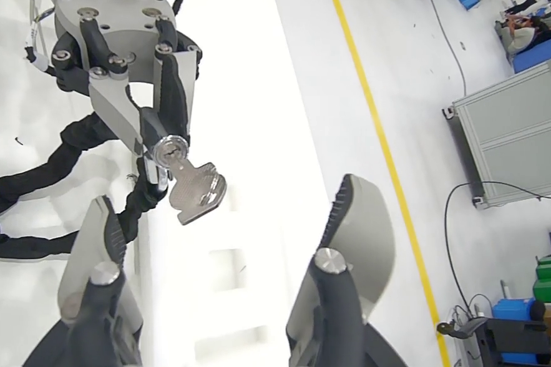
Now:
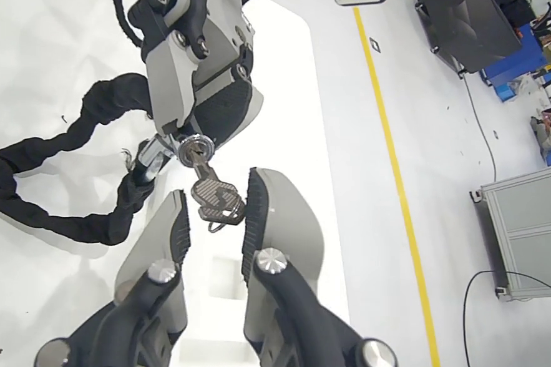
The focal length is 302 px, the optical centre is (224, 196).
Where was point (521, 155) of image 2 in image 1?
[488, 63]
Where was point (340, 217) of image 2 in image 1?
[321, 160]
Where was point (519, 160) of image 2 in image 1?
[487, 68]
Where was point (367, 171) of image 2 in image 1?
[342, 108]
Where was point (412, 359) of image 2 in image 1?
[403, 278]
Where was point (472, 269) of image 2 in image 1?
[449, 185]
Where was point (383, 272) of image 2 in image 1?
hidden
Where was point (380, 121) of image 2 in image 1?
[349, 52]
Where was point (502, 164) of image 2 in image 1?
[471, 76]
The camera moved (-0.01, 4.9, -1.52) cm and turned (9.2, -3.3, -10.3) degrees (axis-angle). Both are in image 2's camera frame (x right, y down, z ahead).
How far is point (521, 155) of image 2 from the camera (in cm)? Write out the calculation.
In image 1: (488, 63)
Lens distortion: too large to triangulate
Depth by eye ≈ 393.3 cm
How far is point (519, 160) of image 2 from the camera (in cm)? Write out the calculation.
In image 1: (487, 68)
Lens distortion: too large to triangulate
Depth by eye ≈ 380.1 cm
